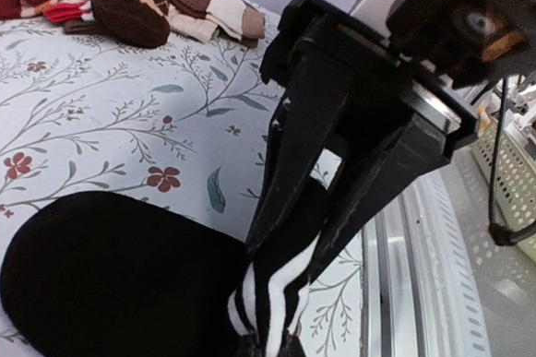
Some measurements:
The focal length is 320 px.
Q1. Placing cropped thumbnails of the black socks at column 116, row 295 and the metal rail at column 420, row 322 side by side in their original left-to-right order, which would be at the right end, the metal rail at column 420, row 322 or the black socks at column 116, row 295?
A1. the metal rail

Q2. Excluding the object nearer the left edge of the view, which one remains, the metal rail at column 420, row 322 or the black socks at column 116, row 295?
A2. the metal rail

